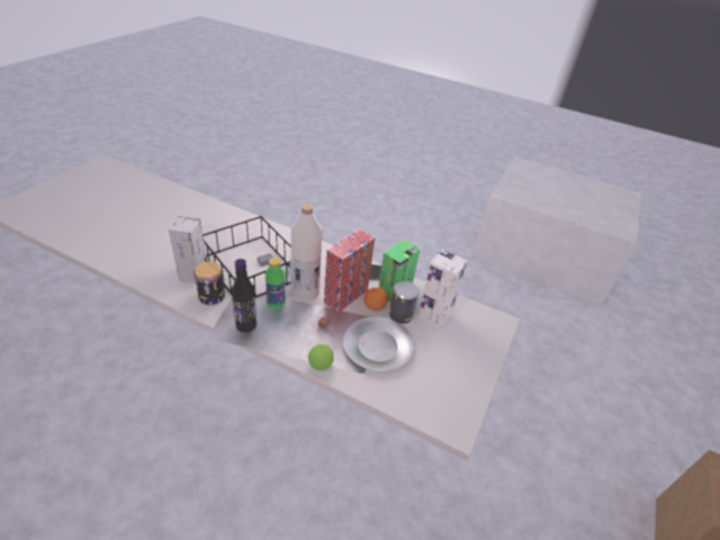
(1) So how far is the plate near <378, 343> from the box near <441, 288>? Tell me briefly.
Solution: Roughly 0.23 metres in a straight line.
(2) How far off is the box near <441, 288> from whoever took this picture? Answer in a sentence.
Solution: The depth is 1.33 metres.
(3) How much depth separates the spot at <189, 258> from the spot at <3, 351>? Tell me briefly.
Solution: Approximately 0.70 metres.
